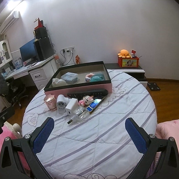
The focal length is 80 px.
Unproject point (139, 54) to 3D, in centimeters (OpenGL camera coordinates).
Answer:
(89.9, 65.4, -126.2)

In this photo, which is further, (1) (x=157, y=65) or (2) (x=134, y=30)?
(1) (x=157, y=65)

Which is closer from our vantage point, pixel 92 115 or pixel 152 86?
pixel 92 115

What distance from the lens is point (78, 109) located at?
0.878 ft

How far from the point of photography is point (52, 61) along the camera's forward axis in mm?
1304

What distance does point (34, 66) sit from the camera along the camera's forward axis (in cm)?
102.0

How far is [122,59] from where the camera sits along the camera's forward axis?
1178 mm

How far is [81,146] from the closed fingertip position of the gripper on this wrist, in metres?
0.11

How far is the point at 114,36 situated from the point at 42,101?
1.39m

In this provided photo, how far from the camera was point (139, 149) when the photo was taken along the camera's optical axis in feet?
0.19

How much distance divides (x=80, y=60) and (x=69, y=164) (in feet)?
5.01

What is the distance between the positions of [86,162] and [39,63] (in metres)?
1.33

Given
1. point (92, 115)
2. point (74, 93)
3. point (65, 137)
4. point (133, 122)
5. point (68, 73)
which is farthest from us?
point (68, 73)

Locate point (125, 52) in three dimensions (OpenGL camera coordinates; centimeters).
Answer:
(53.4, 56.5, -111.8)

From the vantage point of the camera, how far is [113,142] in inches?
6.79

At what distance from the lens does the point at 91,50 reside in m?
1.36

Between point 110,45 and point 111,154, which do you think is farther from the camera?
point 110,45

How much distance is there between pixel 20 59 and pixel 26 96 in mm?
949

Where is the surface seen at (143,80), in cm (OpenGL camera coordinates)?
(83.4, 15.2, -112.7)

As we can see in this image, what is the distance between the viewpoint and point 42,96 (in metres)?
0.38

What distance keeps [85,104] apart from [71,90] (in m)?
0.08

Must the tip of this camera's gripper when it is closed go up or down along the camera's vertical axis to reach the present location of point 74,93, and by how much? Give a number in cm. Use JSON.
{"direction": "up", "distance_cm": 2.9}

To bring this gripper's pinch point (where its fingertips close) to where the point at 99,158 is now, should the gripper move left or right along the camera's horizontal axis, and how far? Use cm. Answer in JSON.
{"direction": "right", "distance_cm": 2.3}

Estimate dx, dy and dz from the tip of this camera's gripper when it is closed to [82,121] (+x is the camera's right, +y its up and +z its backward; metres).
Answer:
(-0.022, -0.052, -0.115)

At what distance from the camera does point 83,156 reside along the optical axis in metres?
0.15

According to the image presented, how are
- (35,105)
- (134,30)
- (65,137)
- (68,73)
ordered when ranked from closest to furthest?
(65,137) → (35,105) → (68,73) → (134,30)

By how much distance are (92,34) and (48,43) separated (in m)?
0.77
